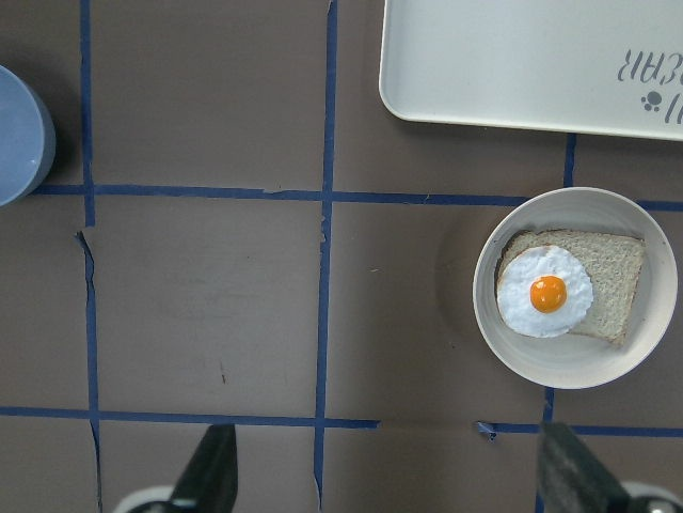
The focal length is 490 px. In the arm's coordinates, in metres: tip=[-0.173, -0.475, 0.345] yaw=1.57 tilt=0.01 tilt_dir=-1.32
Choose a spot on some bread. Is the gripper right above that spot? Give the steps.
Bread: at (613, 259)
Spot straight below the gripper: (360, 277)
Offset right in the picture ≈ 0.248 m
Offset up in the picture ≈ 0.020 m
Picture right, in the arm's axes = (cos(yaw), sin(yaw)) = (cos(1.57), sin(1.57)) = (0.001, 1.000)
Picture up, in the arm's axes = (-sin(yaw), cos(yaw)) = (-1.000, 0.001)
Move = offset right × picture right + offset up × picture up = 0.248 × (0.001, 1.000) + 0.020 × (-1.000, 0.001) = (-0.020, 0.248) m
Target = tip + move = (-0.173, -0.475) + (-0.020, 0.248) = (-0.193, -0.227) m
Distance to move = √((-0.020)² + 0.248²) = 0.249 m
Lined up (within 0.02 m)? 0.249 ≥ 0.02, so no
